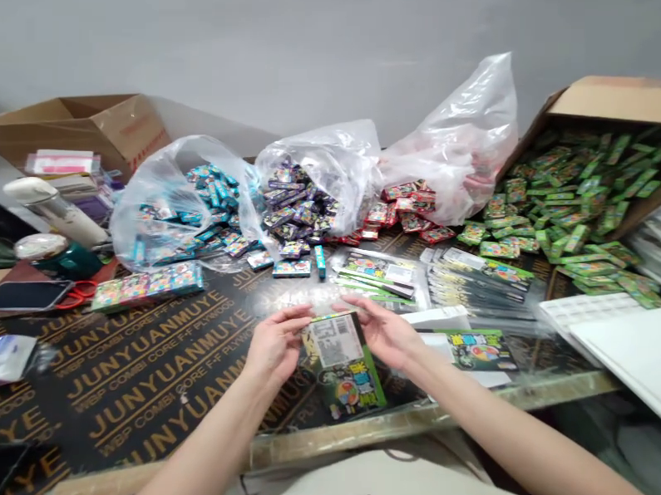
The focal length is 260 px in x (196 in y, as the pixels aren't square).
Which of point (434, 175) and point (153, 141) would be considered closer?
point (434, 175)

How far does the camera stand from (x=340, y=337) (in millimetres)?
380

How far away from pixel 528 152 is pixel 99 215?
3.695ft

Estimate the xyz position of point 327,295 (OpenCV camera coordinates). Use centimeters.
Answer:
(-0.8, 13.2, 56.4)

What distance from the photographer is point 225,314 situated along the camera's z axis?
0.53 metres

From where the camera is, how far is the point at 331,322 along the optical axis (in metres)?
0.38

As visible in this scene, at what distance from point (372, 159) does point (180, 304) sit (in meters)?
0.60

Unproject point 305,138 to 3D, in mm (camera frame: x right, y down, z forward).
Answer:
(-65, -369, 635)

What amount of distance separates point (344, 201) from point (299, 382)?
18.37 inches

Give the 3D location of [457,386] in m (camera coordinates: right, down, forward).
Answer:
(0.141, 0.204, 0.311)

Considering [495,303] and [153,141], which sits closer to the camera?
[495,303]

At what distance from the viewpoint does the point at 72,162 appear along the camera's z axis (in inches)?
24.98

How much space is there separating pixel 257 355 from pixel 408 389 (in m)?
0.27

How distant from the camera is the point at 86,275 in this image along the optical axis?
1.866ft

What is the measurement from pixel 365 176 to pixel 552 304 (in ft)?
1.73

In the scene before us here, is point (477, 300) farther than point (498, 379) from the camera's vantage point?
Yes

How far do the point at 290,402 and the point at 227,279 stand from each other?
32.9cm

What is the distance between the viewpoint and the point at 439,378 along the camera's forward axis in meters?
0.32

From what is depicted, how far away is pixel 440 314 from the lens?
492mm

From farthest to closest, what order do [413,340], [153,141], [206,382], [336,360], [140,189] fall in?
[153,141]
[140,189]
[206,382]
[336,360]
[413,340]

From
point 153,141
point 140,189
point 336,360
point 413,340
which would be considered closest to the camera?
point 413,340

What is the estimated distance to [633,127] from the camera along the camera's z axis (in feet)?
1.87

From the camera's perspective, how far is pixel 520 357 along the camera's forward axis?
1.563 ft
